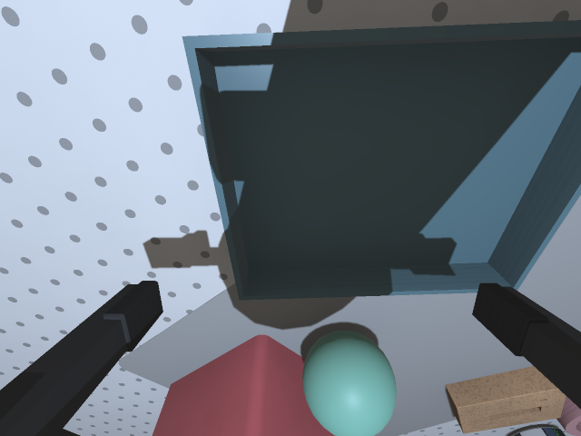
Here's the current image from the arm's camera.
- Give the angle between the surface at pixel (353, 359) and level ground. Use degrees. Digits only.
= 86
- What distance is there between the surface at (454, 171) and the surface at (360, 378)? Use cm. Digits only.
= 13.4
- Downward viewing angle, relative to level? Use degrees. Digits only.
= 58
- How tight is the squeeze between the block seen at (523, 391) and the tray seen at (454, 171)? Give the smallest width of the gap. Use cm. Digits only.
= 16.7
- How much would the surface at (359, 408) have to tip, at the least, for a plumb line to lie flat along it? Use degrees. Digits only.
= 52
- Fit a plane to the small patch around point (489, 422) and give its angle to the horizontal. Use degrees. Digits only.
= 3
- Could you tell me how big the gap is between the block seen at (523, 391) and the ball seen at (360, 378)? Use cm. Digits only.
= 11.6
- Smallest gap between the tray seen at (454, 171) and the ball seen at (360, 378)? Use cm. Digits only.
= 4.8
